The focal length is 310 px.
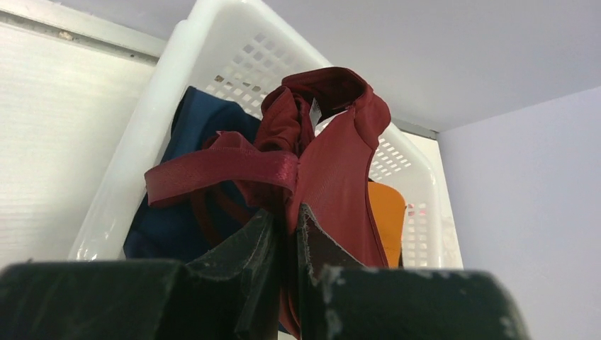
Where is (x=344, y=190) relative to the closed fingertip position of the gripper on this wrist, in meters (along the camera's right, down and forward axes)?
(0.030, -0.008, 0.021)

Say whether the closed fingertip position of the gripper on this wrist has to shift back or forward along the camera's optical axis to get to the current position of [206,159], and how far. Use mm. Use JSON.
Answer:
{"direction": "back", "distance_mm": 23}

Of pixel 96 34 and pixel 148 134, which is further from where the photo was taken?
pixel 96 34

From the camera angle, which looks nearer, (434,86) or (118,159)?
(118,159)

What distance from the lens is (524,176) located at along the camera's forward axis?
25.83 inches

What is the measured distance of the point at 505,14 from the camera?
31.4 cm

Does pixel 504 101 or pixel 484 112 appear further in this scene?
pixel 484 112

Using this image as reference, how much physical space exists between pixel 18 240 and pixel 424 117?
63.4 cm

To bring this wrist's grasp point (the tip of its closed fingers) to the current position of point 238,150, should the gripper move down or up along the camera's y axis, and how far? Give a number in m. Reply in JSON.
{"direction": "up", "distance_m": 0.026}

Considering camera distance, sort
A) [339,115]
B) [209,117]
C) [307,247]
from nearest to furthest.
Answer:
[307,247] < [339,115] < [209,117]

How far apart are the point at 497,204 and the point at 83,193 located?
2.520 feet

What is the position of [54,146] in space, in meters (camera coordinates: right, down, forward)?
(-0.166, -0.018, 0.206)

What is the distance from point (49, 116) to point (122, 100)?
5.1 cm

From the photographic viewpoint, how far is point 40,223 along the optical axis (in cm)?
19.3

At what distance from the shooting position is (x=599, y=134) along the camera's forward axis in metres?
0.575

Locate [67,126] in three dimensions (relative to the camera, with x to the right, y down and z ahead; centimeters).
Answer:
(-16.3, -3.3, 21.4)

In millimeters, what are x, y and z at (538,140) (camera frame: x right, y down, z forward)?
(507, -70, 640)

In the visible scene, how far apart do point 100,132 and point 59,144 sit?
2.8 cm

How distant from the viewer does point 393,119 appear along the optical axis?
59.2 cm

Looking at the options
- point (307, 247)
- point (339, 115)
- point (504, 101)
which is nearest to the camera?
point (307, 247)

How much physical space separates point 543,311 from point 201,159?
79.3 cm

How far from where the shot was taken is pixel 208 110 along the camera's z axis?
0.220 m

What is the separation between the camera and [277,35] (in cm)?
23.6

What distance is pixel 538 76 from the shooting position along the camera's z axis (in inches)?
19.24

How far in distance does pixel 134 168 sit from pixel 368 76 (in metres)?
0.339

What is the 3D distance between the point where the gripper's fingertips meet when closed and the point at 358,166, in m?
0.055

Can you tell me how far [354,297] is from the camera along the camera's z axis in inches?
1.21
